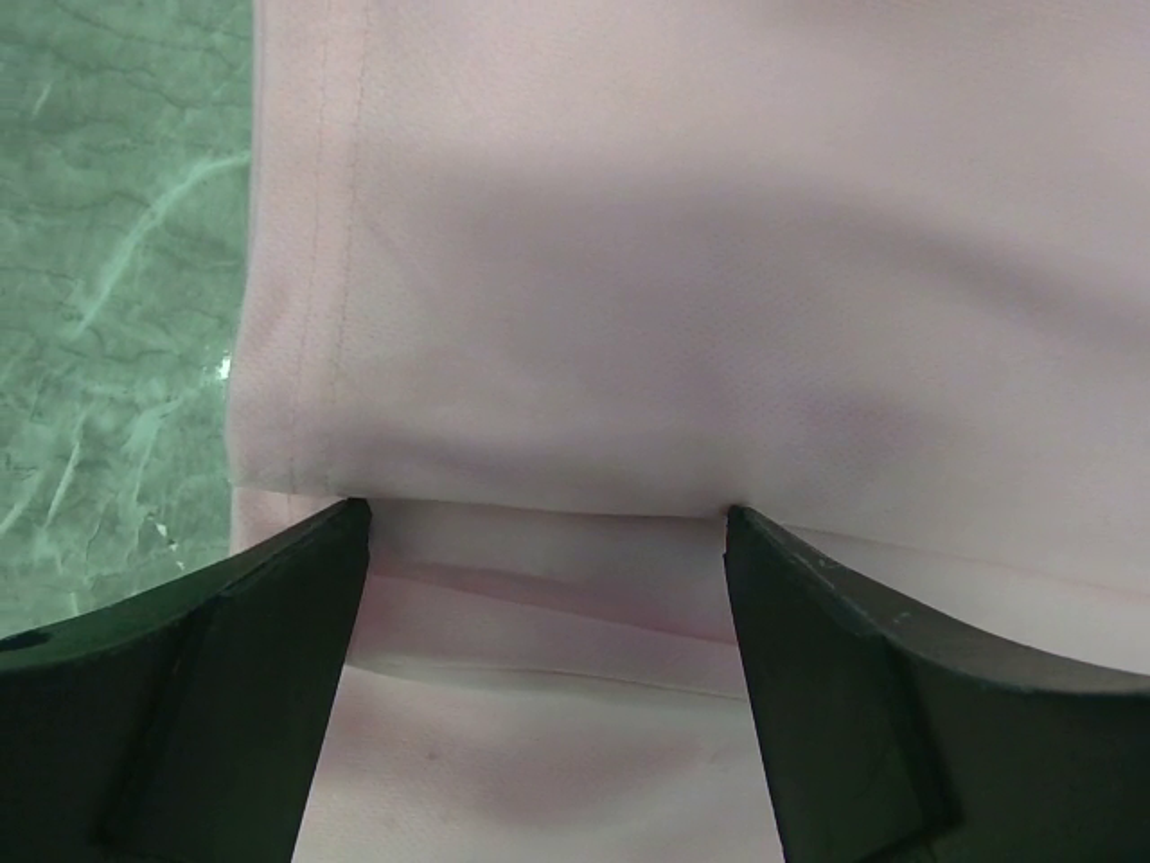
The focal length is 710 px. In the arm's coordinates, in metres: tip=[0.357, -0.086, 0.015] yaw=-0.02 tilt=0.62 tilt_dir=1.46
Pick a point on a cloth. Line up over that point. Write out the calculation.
Cloth: at (613, 274)
Where the gripper would land: (544, 516)
Gap right in the image ≈ 0.013 m
Gap up in the image ≈ 0.050 m
Image right, in the arm's axes = (cos(yaw), sin(yaw)) = (cos(-0.02), sin(-0.02)) = (1.000, -0.020)
Image up, in the arm's axes = (-sin(yaw), cos(yaw)) = (0.020, 1.000)
Move = gap right · image right + gap up · image up = 0.013 · (1.000, -0.020) + 0.050 · (0.020, 1.000) = (0.014, 0.050) m
Goal = tip + move = (0.357, -0.086) + (0.014, 0.050) = (0.371, -0.036) m
Distance to move = √(0.014² + 0.050²) = 0.052 m
Lined up before the move (within 0.02 m)? 0.052 ≥ 0.02, so no
